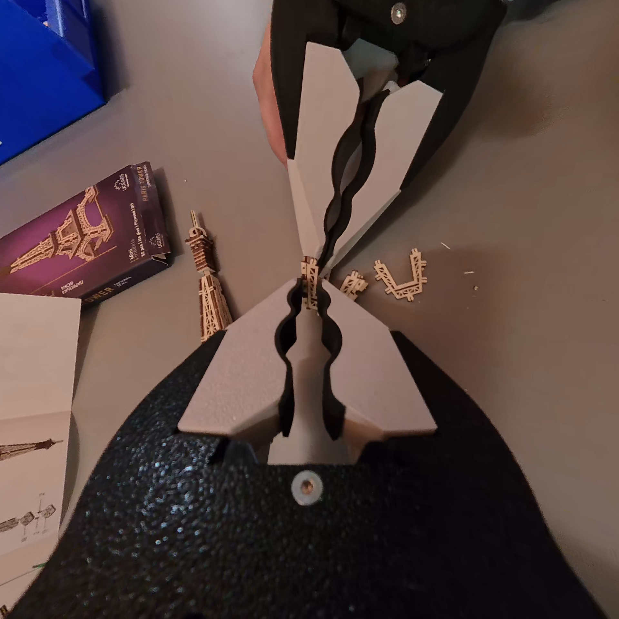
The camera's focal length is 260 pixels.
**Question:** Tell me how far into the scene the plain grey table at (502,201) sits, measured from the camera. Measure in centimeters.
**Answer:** I'd say 15.9 centimeters.

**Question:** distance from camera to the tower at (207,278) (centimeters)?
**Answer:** Around 18.0 centimeters.

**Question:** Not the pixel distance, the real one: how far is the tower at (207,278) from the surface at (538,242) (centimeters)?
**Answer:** Straight line: 20.6 centimeters.

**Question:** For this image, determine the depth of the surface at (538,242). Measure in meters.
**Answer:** The camera is 0.150 meters from the surface at (538,242).

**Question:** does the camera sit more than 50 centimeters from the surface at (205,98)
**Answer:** No

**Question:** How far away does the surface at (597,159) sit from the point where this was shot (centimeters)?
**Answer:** Around 15.1 centimeters.

